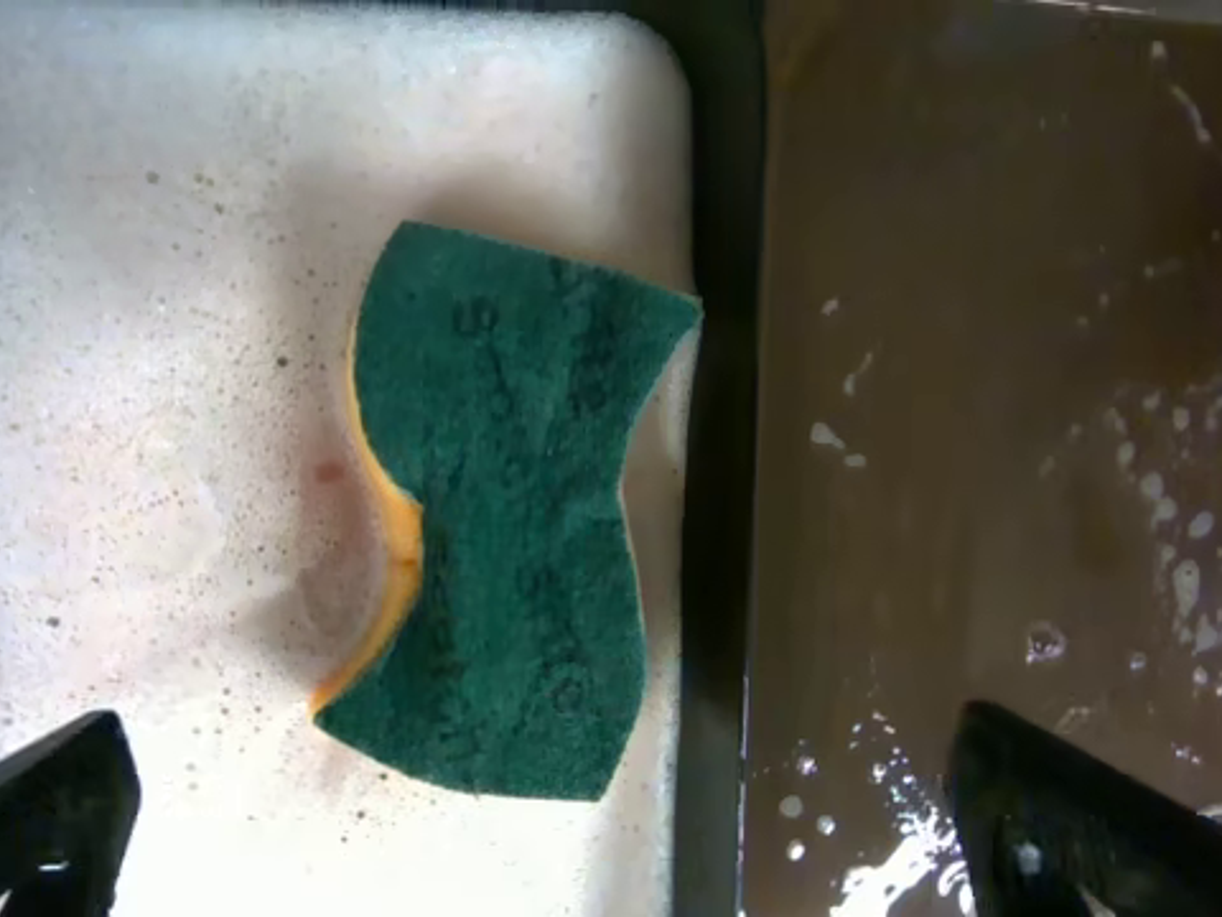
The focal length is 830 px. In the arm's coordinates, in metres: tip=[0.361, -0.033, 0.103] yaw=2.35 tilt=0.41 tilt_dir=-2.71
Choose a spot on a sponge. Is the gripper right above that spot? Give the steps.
Sponge: pixel (492, 510)
Spot straight below the gripper: (484, 592)
Gap right in the picture ≈ 0.002 m
Gap up in the picture ≈ 0.018 m
Picture right, in the arm's axes = (cos(yaw), sin(yaw)) = (cos(2.35), sin(2.35)) = (-0.703, 0.711)
Picture up, in the arm's axes = (-sin(yaw), cos(yaw)) = (-0.711, -0.703)
Move = gap right × picture right + gap up × picture up = 0.002 × (-0.703, 0.711) + 0.018 × (-0.711, -0.703) = (-0.014, -0.011) m
Target = tip + move = (0.361, -0.033) + (-0.014, -0.011) = (0.347, -0.044) m
Length of the move = √((-0.014)² + (-0.011)²) = 0.018 m
Lined up (within 0.02 m)? 0.018 < 0.02, so yes
